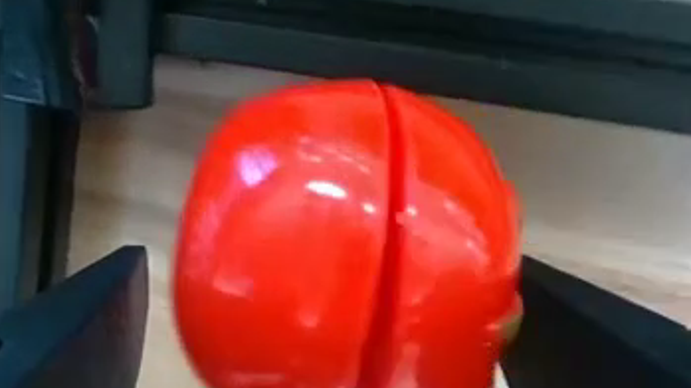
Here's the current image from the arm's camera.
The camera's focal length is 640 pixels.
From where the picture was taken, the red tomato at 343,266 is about eighty-two millimetres away.
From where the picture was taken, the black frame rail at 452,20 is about one hundred seven millimetres away.
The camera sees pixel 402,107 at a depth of eighty-eight millimetres.
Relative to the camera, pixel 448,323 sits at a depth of eighty-five millimetres.
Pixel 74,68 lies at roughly ninety-eight millimetres from the camera.
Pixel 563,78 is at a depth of one hundred eight millimetres.
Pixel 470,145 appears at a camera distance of ninety-one millimetres.
